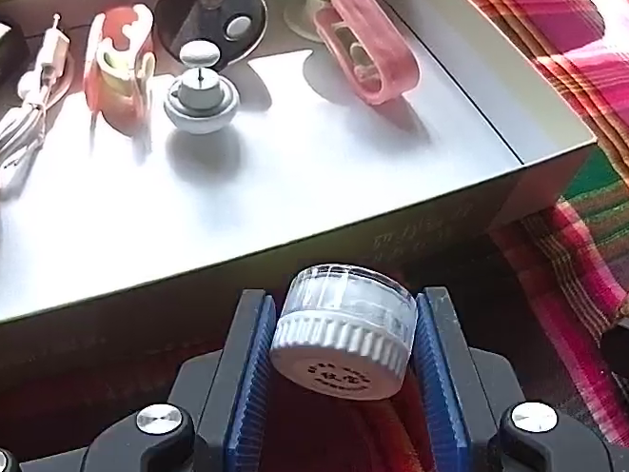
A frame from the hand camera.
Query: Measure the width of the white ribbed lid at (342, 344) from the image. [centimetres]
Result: Best guess: 2.6 cm.
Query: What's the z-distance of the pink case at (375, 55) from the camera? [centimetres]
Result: The camera is 21.2 cm from the pink case at (375, 55).
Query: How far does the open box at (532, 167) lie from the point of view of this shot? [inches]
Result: Depth: 6.7 in.
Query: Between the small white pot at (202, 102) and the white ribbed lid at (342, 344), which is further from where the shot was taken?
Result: I think the small white pot.
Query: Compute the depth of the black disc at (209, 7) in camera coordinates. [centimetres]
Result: Approximately 21.2 cm.
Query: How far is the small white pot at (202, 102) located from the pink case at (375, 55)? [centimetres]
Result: They're about 6.6 cm apart.
